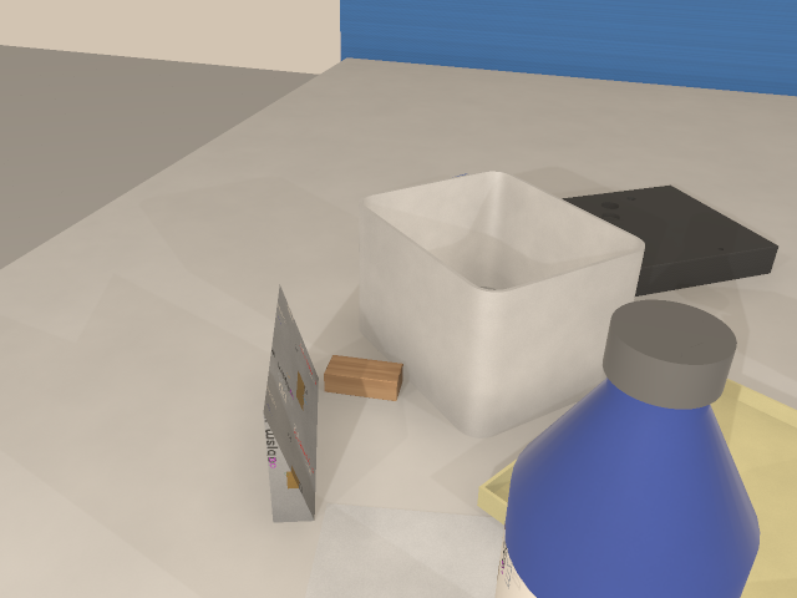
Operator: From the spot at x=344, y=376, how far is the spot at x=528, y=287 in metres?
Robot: roughly 0.134m
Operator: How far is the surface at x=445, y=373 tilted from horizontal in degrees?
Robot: roughly 90 deg
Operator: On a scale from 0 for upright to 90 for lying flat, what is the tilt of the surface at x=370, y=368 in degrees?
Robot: roughly 90 deg
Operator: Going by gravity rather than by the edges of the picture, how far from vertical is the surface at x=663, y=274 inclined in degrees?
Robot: roughly 0 deg
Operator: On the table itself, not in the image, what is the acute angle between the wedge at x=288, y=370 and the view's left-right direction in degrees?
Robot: roughly 86 deg
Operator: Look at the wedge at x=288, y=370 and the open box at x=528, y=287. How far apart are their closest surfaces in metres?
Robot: roughly 0.050m
